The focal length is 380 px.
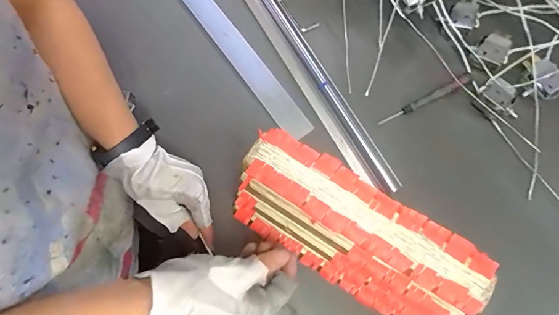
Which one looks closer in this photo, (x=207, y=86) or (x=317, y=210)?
(x=317, y=210)

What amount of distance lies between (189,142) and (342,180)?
0.791ft

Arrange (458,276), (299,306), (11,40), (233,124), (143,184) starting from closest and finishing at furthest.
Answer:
(11,40), (458,276), (143,184), (299,306), (233,124)

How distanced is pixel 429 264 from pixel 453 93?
275 millimetres

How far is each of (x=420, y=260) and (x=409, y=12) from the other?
320 millimetres

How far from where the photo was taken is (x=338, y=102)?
19.18 inches

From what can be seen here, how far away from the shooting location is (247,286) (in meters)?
0.329

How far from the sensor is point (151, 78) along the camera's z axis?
0.537 meters

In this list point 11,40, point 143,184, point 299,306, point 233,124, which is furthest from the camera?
point 233,124

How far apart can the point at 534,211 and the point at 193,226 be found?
41.8 cm

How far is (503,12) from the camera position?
1.787 feet

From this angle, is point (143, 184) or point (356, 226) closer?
point (356, 226)

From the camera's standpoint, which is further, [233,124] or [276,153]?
[233,124]

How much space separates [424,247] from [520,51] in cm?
33.7

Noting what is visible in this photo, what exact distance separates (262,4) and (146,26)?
18.0cm

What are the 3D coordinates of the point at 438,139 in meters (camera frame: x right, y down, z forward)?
(0.216, -0.025, 0.533)

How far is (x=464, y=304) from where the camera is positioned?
13.28 inches

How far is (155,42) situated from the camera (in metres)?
0.549

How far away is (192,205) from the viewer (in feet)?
1.352

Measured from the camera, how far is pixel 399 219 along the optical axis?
1.167 ft

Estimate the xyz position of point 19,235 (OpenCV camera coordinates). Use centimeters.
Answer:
(-18.1, 5.4, 25.1)

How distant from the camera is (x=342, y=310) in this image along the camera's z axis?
45.1 centimetres

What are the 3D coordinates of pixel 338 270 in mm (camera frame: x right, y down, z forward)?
(66, 128, 436)
